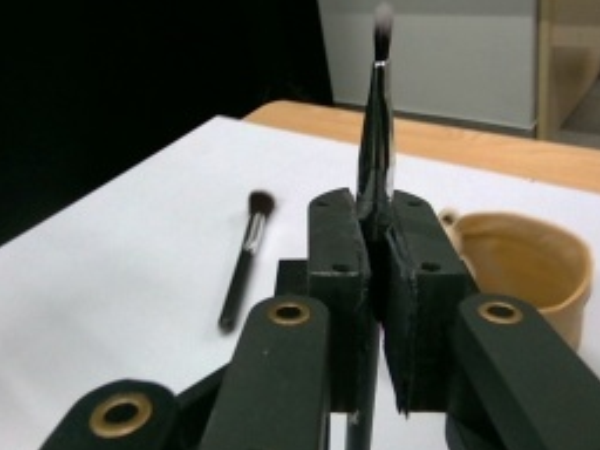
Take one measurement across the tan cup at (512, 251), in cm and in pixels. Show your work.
Physical size ~ 6.7 cm
Endpoints: (447, 211), (586, 298)
Size in the image = sqrt((586 - 447)**2 + (298 - 211)**2) = 164 px
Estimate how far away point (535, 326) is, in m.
0.07
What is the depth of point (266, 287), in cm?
36.9
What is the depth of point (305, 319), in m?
0.07
